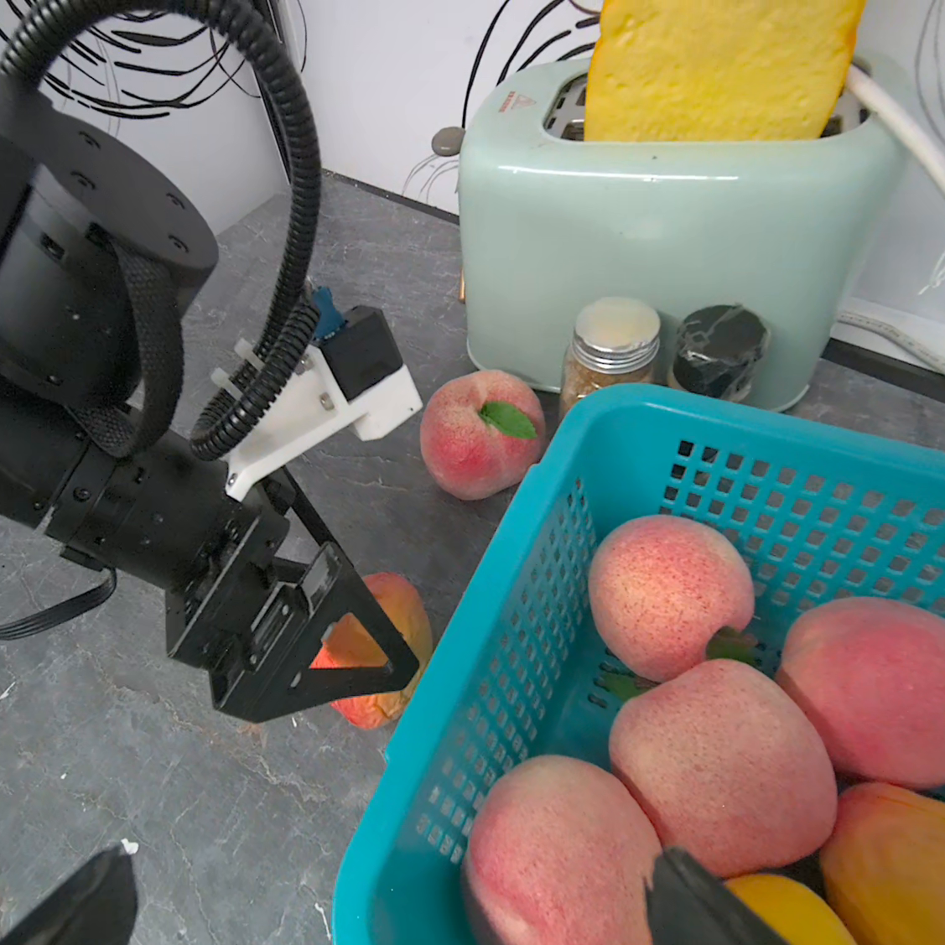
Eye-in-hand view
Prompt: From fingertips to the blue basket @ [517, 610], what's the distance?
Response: I estimate 15.8 cm.

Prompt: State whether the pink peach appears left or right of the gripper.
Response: right

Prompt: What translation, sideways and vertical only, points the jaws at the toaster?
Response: 14.5 cm right and 7.2 cm up, roughly.

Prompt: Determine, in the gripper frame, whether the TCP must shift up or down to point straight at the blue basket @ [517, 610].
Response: The gripper should go down.

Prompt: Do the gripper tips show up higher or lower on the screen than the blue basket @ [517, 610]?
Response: In the photo, the gripper tips appear lower than the blue basket @ [517, 610].

